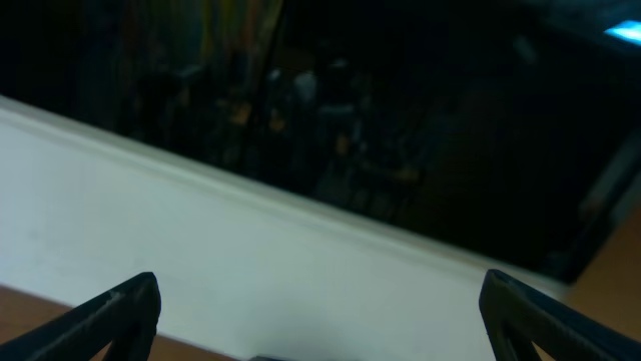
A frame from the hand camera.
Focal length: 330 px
**Question:** How far away from the viewer does point (374, 268) sit in centimetres?
**Answer:** 61.2 centimeters

**Question:** Where along the depth axis is point (75, 37), counting from the camera in centimetres?
**Answer:** 54.3 centimeters

**Question:** Depth-wise, point (421, 329) or point (488, 39): which comes first?
**Answer:** Point (488, 39)

**Question:** distance camera point (83, 165)
Measure in centimetres.
**Answer:** 57.5 centimeters

